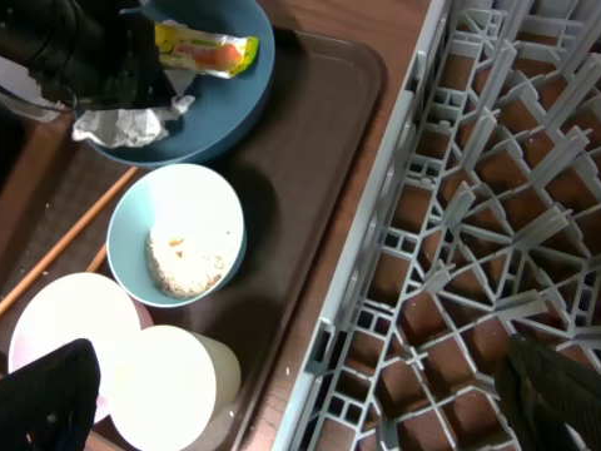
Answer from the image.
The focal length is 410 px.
the white bowl at pixel (83, 307) less than 160 millimetres from the end effector fingertips
A) Yes
B) No
B
How far apart sideways are the gripper tips and the light blue bowl at pixel (183, 196), and in what direction?
A) left 98 millimetres
B) right 98 millimetres
A
Where along the depth axis is the light blue bowl at pixel (183, 196), counting from the camera?
A) 768 millimetres
B) 361 millimetres
B
